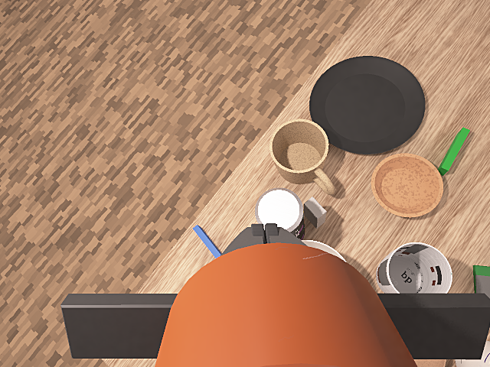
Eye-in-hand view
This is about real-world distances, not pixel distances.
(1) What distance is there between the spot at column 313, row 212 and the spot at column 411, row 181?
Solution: 15.9 cm.
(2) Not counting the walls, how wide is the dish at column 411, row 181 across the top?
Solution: 8.0 cm.
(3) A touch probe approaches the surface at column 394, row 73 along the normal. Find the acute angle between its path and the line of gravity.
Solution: 26 degrees.
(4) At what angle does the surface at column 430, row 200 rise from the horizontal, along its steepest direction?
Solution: 53 degrees.
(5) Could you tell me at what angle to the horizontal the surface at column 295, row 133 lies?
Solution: 86 degrees.
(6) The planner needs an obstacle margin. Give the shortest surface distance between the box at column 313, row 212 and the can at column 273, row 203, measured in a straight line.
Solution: 0.8 cm.
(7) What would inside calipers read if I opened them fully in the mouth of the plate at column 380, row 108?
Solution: 16.1 cm.
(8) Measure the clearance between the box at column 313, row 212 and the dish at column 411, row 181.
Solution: 7.2 cm.
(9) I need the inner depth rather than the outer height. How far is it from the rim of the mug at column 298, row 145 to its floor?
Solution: 6.3 cm.
